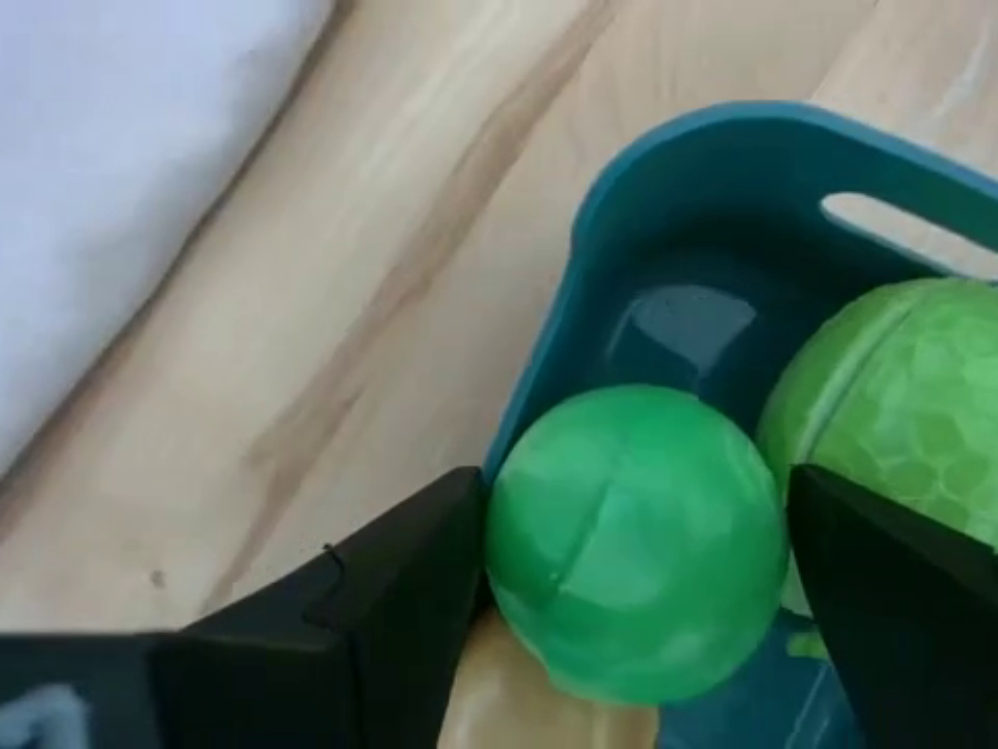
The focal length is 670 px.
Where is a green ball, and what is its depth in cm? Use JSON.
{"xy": [637, 539], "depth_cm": 8.1}
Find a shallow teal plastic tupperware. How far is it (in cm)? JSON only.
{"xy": [716, 267], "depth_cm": 13.5}
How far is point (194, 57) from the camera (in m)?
0.121
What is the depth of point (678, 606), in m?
0.080
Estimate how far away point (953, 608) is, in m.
0.066
